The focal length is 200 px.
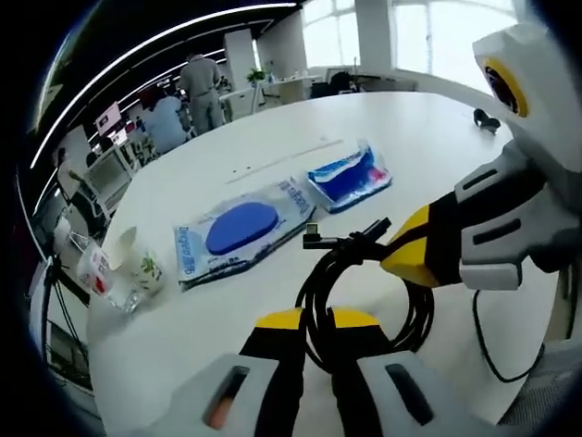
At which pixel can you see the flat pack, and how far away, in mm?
(238, 230), 267 mm

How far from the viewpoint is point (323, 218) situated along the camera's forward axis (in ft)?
0.892

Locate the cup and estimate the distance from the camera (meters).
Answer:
(144,268), 0.206 meters

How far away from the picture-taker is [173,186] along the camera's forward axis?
0.467 meters

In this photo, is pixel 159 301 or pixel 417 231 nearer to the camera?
pixel 417 231

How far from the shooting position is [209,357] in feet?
0.521

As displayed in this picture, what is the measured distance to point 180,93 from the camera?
1.747 meters

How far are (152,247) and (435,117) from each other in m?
1.007

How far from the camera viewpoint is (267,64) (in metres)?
4.412

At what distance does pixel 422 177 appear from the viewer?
0.299m

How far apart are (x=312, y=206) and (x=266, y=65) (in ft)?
20.253

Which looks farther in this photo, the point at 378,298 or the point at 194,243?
the point at 194,243

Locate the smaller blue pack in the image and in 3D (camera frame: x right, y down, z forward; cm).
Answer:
[349, 175], at (8.9, -6.7, 29.0)

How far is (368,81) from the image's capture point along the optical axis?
191.9 centimetres

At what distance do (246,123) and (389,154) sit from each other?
610 mm

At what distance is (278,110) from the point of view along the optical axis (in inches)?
32.10

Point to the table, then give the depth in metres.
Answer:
[439,118], 0.559 metres

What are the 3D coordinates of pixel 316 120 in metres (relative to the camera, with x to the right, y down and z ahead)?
(0.080, -0.327, 0.597)

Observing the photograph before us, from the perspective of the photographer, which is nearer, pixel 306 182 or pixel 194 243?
pixel 194 243

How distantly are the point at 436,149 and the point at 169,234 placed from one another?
2.037 feet

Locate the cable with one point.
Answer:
(366, 293)

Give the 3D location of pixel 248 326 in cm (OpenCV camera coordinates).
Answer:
(-4.7, 11.2, 18.1)
